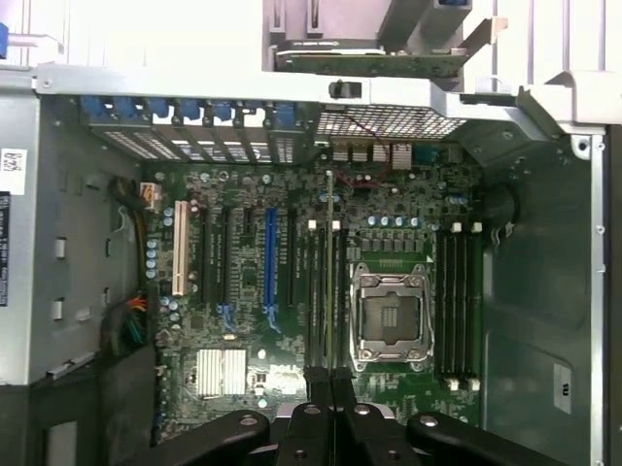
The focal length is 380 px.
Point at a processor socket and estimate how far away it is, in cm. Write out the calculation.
Location: (392, 319)
Edges: (391, 274), (391, 361)
Apparent size = 361 - 274 = 87 px
Actual size ≈ 8.2 cm
Depth = focal length · actual size / apparent size = 380 · 8.2 / 87 = 35.8 cm
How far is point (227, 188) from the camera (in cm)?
36.2
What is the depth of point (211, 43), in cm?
38.3
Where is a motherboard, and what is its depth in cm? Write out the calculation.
Location: (392, 233)
Edges: (159, 300), (480, 284)
Apparent size = √((480 - 159)² + (300 - 284)²) = 321 px
Actual size ≈ 30.5 cm
Depth = focal length · actual size / apparent size = 380 · 30.5 / 321 = 36.1 cm
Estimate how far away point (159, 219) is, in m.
0.357
